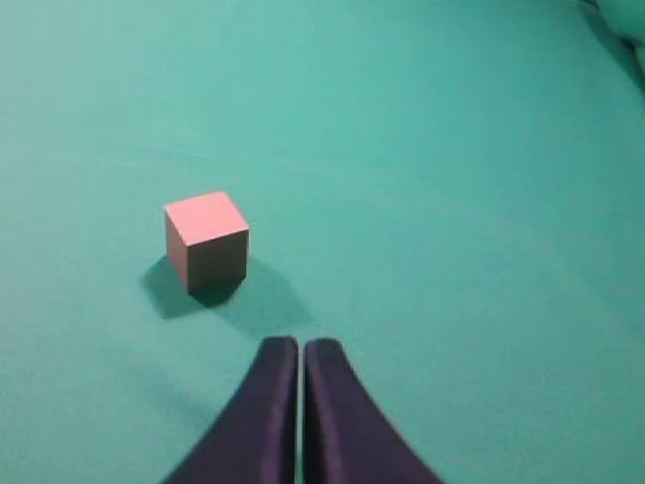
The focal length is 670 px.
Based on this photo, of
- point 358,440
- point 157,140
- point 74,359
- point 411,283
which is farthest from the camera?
point 157,140

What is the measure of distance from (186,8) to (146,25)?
0.045 meters

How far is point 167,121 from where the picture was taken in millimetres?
418

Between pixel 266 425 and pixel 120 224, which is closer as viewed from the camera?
pixel 266 425

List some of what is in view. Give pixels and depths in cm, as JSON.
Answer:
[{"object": "desk", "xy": [436, 154], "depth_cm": 42.3}]

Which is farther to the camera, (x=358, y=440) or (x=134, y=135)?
(x=134, y=135)

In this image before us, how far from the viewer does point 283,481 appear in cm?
8.2

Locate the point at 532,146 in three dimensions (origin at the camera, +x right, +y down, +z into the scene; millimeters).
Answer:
(136, -62, 440)

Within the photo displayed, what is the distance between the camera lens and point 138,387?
0.908ft

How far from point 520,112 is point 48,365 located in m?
0.346

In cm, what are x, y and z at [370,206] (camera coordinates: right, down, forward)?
(2.7, -2.0, 37.8)

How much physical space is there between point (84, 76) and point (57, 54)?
0.124ft

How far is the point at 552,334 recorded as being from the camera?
1.060 feet

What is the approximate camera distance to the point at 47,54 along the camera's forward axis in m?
0.464

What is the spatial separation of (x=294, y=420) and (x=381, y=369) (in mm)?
203

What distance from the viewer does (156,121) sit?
0.417 metres

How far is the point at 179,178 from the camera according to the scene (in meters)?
0.378

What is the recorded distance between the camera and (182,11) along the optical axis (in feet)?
1.765
